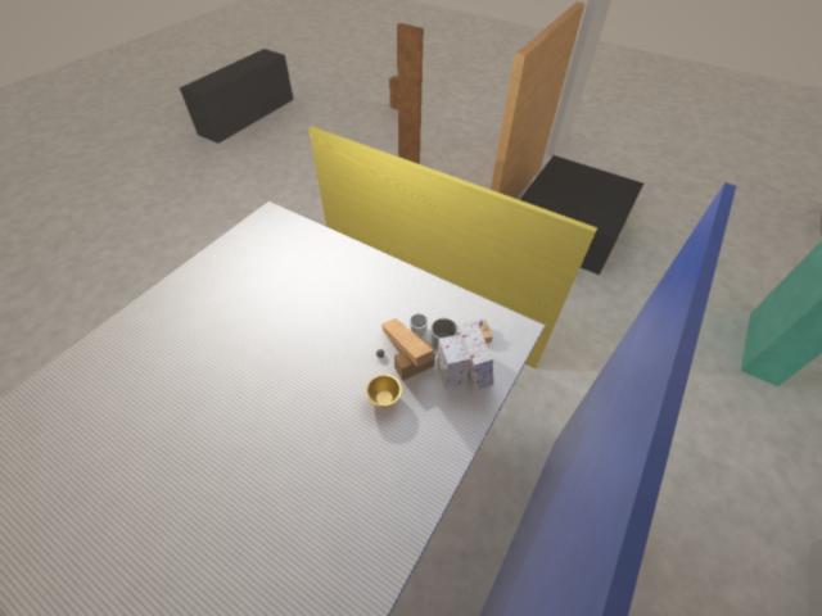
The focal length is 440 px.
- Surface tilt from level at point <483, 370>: 90 deg
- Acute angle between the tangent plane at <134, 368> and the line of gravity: 90 deg
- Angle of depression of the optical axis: 51 deg
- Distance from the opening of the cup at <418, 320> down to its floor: 47 mm
